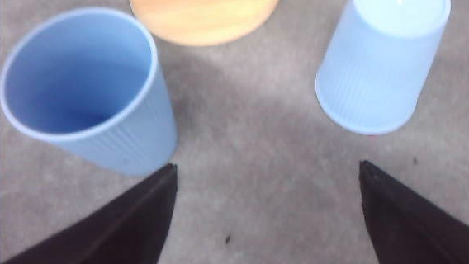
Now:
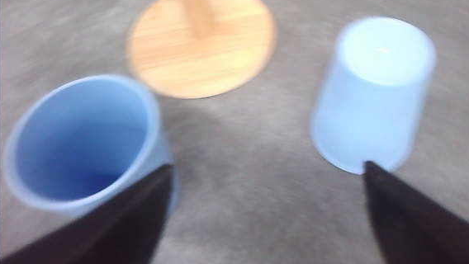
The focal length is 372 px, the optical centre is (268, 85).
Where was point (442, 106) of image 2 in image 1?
[449, 68]
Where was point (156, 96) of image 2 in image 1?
[155, 40]
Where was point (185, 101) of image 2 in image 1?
[185, 49]
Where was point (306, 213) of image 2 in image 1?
[305, 166]
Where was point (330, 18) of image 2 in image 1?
out of view
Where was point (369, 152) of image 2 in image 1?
[374, 111]
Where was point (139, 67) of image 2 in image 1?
[139, 9]
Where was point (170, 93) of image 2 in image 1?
[170, 39]
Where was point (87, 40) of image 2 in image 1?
out of view
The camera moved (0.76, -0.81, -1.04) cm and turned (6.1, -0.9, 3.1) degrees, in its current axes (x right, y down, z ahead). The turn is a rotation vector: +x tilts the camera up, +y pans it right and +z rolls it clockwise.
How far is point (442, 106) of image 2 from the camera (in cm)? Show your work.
Match in image 1: (449, 68)
Lens distortion: small
Corrected for the turn = (449, 68) rotated by (-6.1, 0.9, -3.1) degrees = (456, 98)
Parallax in x = 456 - 442 = 14 px
Pixels from centre = 456 - 268 = 188 px
Depth = (focal length * move right - pixels from centre * move ahead) / parallax = (372 * 0.76 - 188 * (-1.04)) / 14 = (282.72 - (-195.52)) / 14 = 478.24 / 14 = 34.2 cm
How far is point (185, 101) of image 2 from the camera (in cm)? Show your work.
Match in image 1: (185, 49)
Lens distortion: small
Corrected for the turn = (185, 49) rotated by (-6.1, 0.9, -3.1) degrees = (191, 93)
Parallax in y = 93 - 101 = -8 px, too small to triangulate
Estimated depth ~ 35.2 cm
